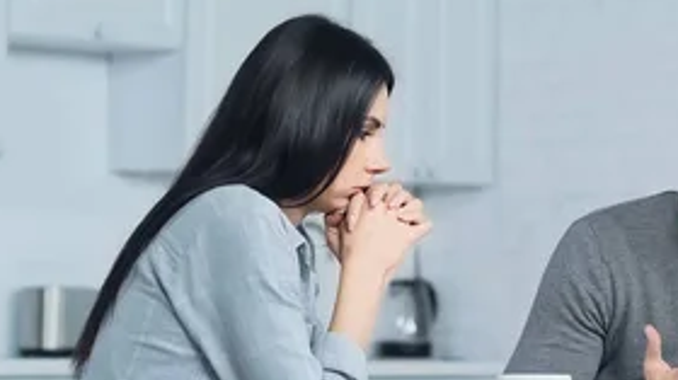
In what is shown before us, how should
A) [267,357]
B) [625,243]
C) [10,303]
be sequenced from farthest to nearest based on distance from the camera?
[10,303], [625,243], [267,357]

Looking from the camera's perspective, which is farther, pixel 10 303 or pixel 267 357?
pixel 10 303

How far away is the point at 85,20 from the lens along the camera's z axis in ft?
19.0

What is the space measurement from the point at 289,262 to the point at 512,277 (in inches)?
149

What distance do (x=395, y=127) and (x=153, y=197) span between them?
670 millimetres

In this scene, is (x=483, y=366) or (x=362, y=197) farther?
(x=483, y=366)

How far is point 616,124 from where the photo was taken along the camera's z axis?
20.4ft

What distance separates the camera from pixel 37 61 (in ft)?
19.7

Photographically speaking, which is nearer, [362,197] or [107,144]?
[362,197]

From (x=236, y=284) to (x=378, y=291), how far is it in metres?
0.22

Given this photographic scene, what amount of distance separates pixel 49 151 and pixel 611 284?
2.74m

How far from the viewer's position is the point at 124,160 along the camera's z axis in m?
6.13

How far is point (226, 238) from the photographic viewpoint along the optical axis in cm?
272

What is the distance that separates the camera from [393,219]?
2.91 meters

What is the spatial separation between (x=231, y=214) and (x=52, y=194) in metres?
3.38

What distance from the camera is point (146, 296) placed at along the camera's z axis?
9.10 ft

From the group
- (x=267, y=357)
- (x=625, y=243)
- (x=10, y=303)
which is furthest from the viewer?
(x=10, y=303)

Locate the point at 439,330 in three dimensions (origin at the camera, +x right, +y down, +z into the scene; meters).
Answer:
(0.28, 0.39, 6.72)

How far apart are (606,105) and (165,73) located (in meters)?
1.15

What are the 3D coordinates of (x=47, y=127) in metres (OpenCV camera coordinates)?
(-0.73, -0.16, 6.04)

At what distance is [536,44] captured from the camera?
646 centimetres

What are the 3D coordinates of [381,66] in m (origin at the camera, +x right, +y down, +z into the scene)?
(0.05, -0.15, 2.89)

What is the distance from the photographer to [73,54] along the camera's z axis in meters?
6.10
